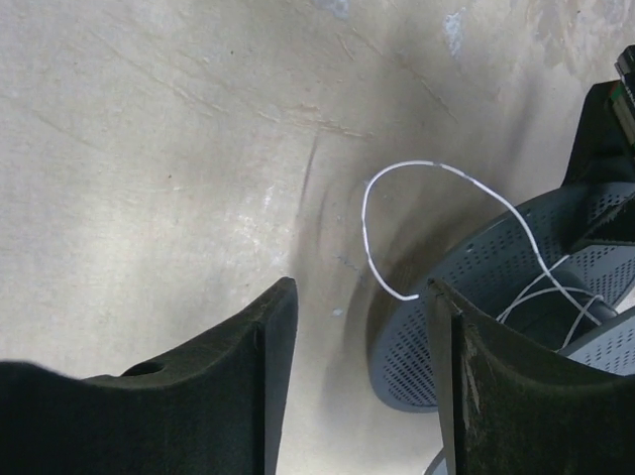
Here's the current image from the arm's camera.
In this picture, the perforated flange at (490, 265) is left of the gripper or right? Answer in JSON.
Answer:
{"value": "right"}
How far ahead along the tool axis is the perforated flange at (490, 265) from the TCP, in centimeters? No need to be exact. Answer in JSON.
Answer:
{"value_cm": 4}
